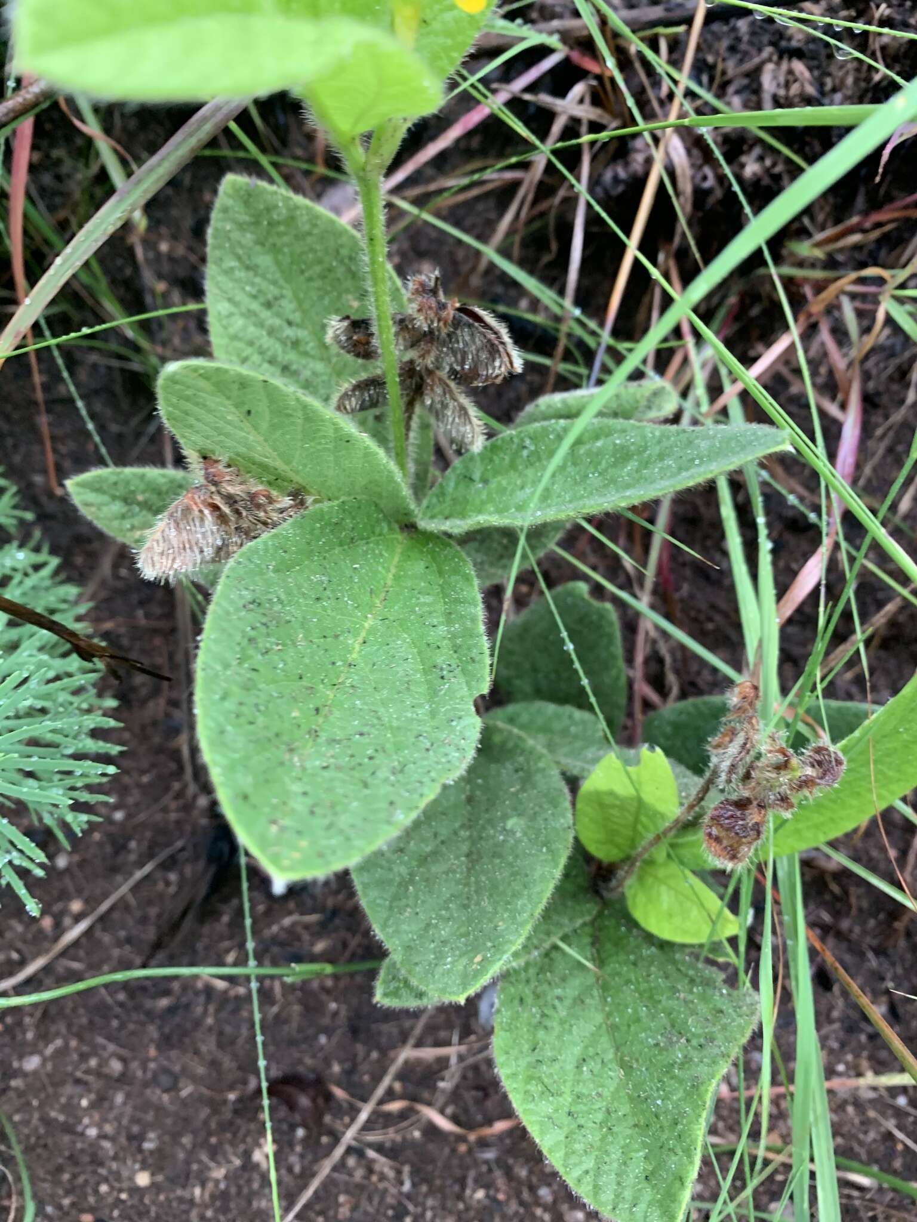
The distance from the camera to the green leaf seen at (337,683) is 18.5 cm.
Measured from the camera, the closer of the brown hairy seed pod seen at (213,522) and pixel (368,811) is pixel (368,811).
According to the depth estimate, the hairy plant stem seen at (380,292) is 19.7 cm from the camera.
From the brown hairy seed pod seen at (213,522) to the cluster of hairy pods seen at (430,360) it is 4.9 cm.
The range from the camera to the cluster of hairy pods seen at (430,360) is 21.7 cm.
